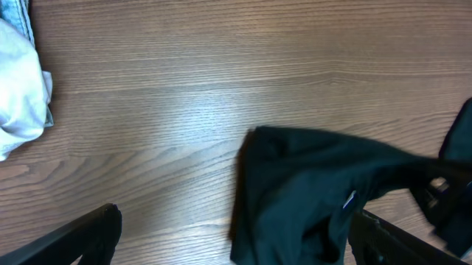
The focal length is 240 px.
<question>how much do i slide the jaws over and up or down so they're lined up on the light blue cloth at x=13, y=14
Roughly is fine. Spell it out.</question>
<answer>left: twenty-six centimetres / up: seven centimetres</answer>
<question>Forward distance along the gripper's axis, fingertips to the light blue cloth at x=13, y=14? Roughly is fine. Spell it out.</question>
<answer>twenty-four centimetres</answer>
